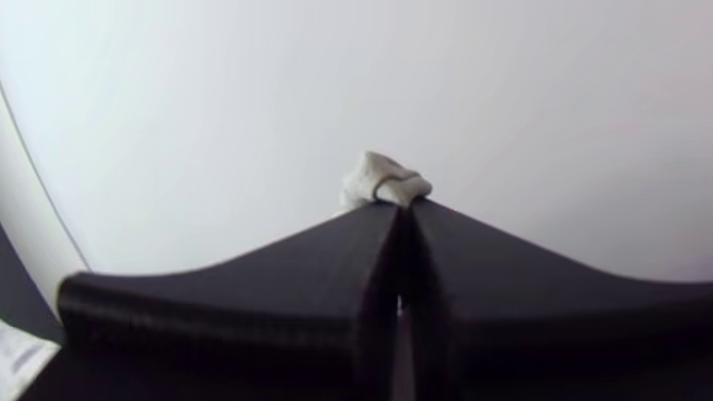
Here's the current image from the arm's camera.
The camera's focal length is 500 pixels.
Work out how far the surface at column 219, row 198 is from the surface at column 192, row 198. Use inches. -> Looks like 2.7 inches.
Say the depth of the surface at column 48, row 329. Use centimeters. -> 158.9 centimeters or so.
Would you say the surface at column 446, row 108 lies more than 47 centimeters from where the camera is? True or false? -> true
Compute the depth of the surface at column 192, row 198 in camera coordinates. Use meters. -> About 0.863 meters.
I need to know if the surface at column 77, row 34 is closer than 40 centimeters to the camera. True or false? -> false
